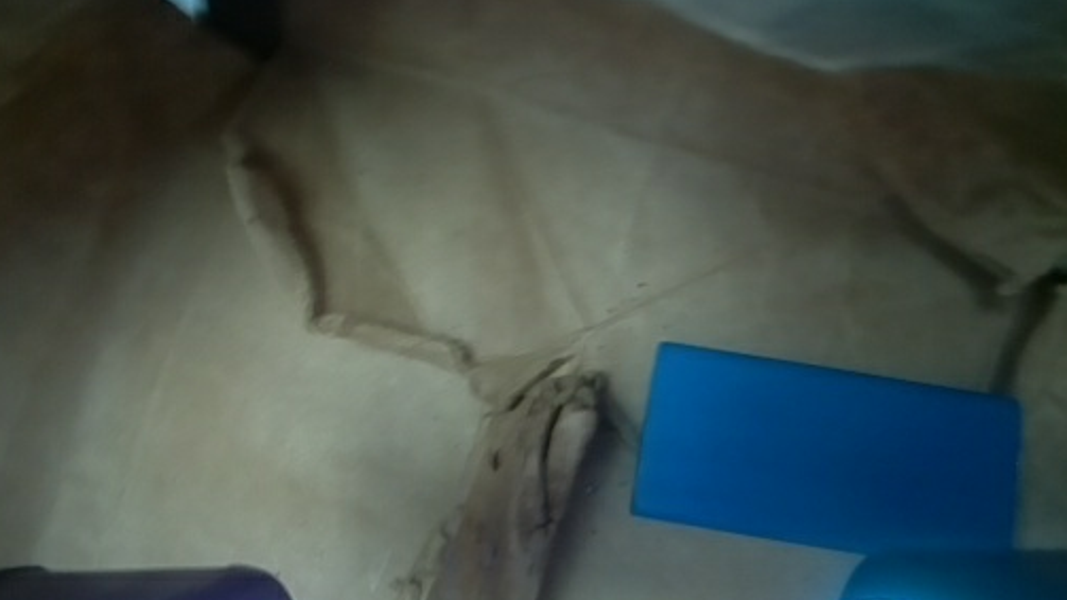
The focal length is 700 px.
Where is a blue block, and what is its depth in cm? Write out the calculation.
Location: (821, 456)
Opposite edges: (646, 429), (1016, 489)
Apparent size = √((1016 − 646)² + (489 − 429)²) = 375 px
Real size ≈ 6.0 cm
Distance from the camera = focal length × real size / apparent size = 700 × 6.0 / 375 = 11.2 cm
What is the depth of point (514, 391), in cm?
12.7
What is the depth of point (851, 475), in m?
0.11
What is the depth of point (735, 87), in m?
0.12
